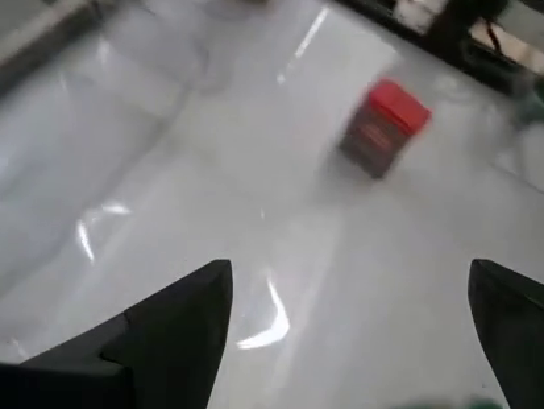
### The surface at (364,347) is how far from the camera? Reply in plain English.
Around 36.1 centimeters.

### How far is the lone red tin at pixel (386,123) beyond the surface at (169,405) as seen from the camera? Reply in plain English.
33.5 centimeters more distance.

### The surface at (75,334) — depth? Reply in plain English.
About 31.9 centimeters from the camera.

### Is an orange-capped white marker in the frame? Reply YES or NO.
NO

